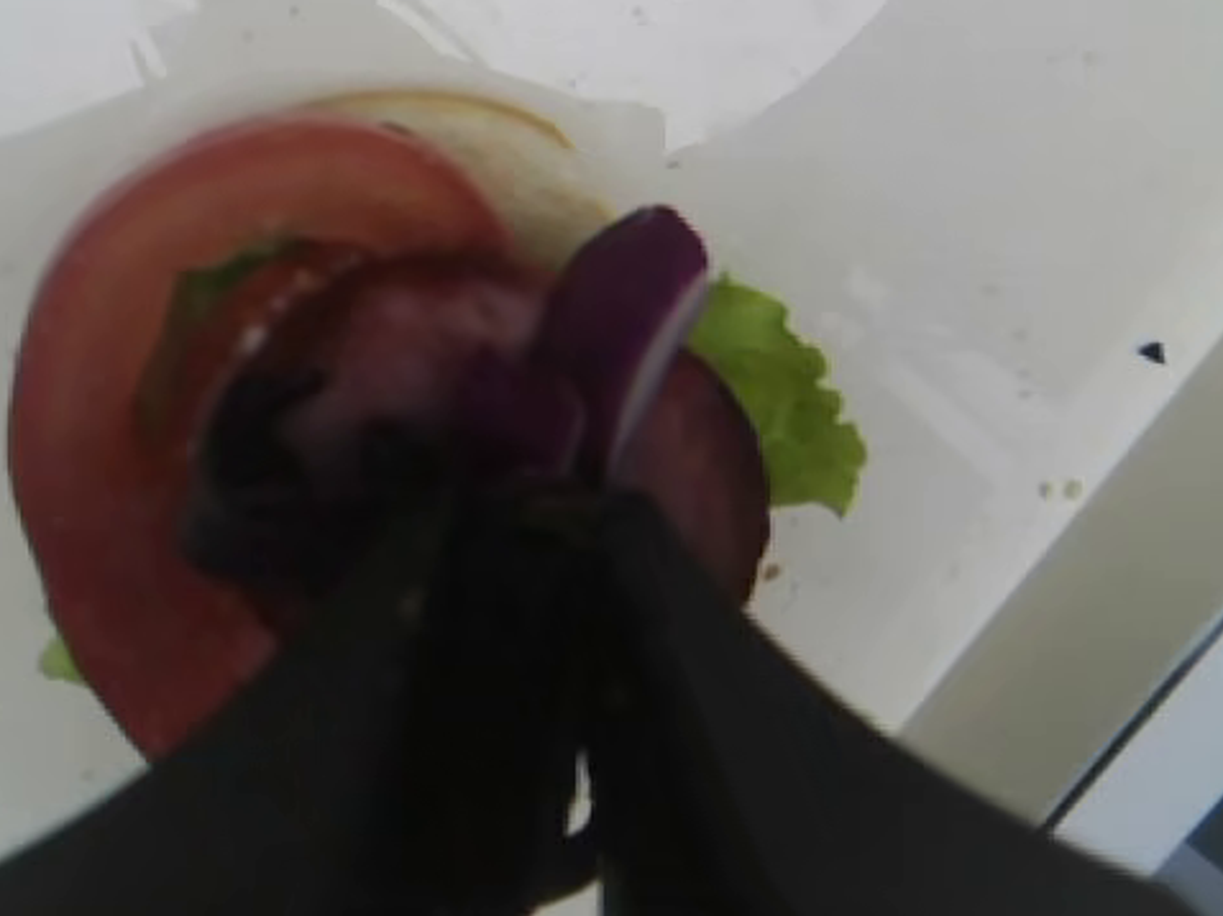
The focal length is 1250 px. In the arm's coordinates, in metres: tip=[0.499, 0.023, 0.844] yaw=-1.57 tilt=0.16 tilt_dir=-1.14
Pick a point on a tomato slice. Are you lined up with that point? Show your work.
Tomato slice: pixel (106, 402)
Going straight down, the gripper lands at: (526, 582)
Gap right in the image ≈ -0.042 m
Gap up in the image ≈ 0.011 m
Image right, in the arm's axes = (cos(yaw), sin(yaw)) = (cos(-1.57), sin(-1.57)) = (0.001, -1.000)
Image up, in the arm's axes = (-sin(yaw), cos(yaw)) = (1.000, 0.001)
Move = gap right × image right + gap up × image up = -0.042 × (0.001, -1.000) + 0.011 × (1.000, 0.001) = (0.011, 0.042) m
New position = tip + move = (0.499, 0.023) + (0.011, 0.042) = (0.510, 0.065) m
Distance to move = √(0.011² + 0.042²) = 0.043 m
Lined up (within 0.02 m)? 0.043 ≥ 0.02, so no
